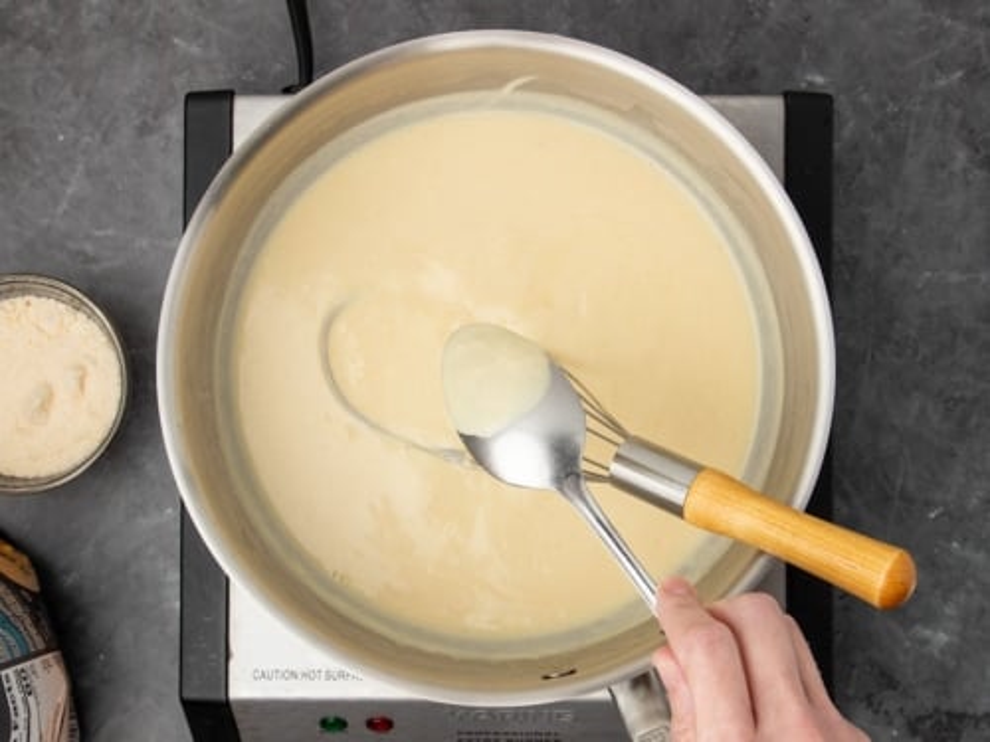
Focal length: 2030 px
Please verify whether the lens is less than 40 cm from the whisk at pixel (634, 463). No.
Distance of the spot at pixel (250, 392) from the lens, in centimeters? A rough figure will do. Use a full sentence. The estimated depth of the spot at pixel (250, 392) from the camera is 93 cm.
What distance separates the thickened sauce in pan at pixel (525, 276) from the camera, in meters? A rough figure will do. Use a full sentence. The thickened sauce in pan at pixel (525, 276) sits 0.92 m from the camera.
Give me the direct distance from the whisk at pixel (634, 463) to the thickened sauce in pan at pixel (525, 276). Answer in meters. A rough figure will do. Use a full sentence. distance from the whisk at pixel (634, 463) to the thickened sauce in pan at pixel (525, 276) is roughly 0.15 m
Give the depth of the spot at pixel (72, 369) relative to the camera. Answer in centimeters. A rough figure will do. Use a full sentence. The distance between the lens and the spot at pixel (72, 369) is 98 cm.
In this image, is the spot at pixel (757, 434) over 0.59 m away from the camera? Yes.
